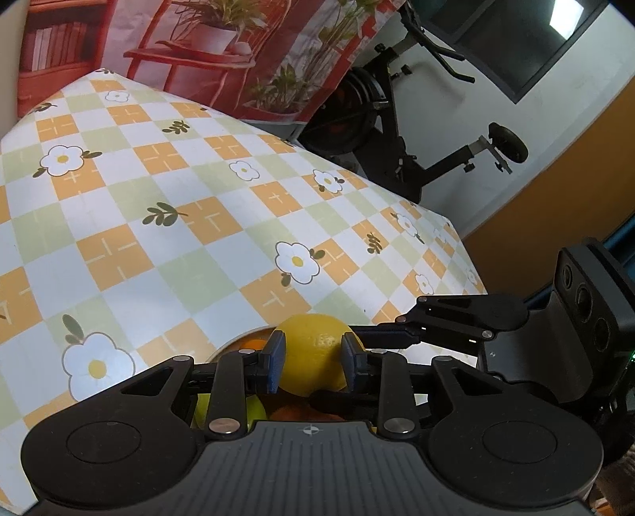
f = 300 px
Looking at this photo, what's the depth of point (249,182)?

36.3 centimeters from the camera.

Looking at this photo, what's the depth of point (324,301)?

31.7 centimeters from the camera.

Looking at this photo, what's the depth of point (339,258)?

37.3 centimeters from the camera.

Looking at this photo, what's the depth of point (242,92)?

88.5 centimeters from the camera.

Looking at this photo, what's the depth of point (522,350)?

14.6 centimeters from the camera.

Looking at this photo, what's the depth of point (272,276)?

29.8 centimeters from the camera.

